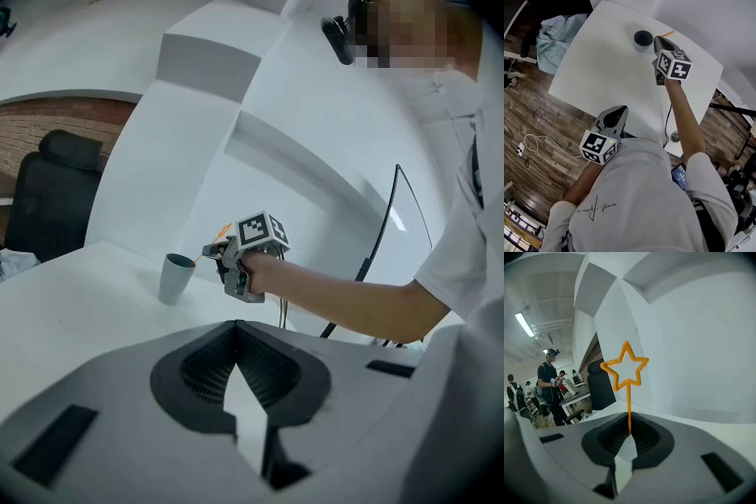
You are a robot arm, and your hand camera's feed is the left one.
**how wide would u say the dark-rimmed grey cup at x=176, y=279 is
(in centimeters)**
Roughly 6.7 cm.

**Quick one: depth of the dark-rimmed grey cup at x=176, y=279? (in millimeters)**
The camera is 338 mm from the dark-rimmed grey cup at x=176, y=279.

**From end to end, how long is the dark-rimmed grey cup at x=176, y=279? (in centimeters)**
About 13.3 cm, I think.

